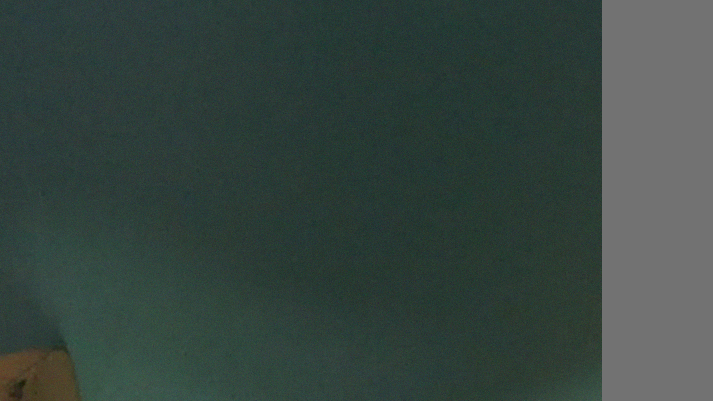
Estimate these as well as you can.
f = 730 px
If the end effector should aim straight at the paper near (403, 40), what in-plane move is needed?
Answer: 0.001 m to the left and 0.043 m up should do it.
